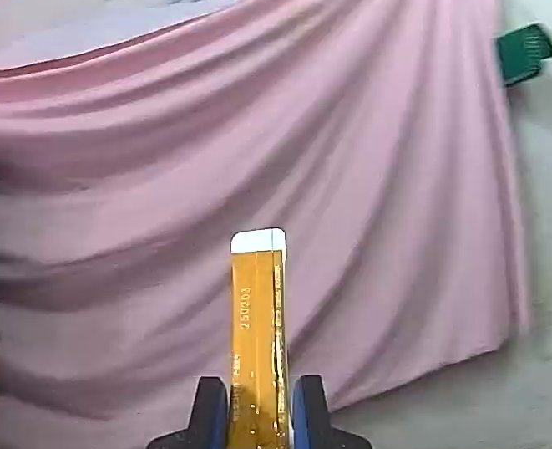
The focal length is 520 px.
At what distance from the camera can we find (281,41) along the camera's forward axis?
3.782 ft

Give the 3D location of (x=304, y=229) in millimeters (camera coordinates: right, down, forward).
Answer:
(64, 11, 1150)

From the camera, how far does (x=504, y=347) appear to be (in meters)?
1.228

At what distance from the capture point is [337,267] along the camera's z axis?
44.00 inches

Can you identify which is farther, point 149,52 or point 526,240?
point 526,240

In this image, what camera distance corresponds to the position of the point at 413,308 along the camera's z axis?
113.8cm

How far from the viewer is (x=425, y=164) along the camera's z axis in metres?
1.149

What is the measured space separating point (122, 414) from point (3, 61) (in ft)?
3.044

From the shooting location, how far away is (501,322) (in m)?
1.147

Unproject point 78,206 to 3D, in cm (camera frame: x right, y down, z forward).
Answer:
(-45.1, -4.5, 111.7)

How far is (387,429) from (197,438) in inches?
48.69

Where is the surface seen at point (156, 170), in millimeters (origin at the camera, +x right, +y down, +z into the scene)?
(-269, -125, 1138)

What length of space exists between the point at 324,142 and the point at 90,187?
0.548 meters

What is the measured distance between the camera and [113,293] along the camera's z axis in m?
1.107

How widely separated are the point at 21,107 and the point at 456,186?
1038 mm

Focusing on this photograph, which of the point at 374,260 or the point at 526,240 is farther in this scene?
the point at 526,240

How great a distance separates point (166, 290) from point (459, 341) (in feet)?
2.279

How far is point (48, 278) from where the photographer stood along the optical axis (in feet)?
3.516

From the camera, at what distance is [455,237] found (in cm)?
115.3

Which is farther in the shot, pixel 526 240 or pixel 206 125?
pixel 526 240

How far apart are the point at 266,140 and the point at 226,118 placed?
107 millimetres
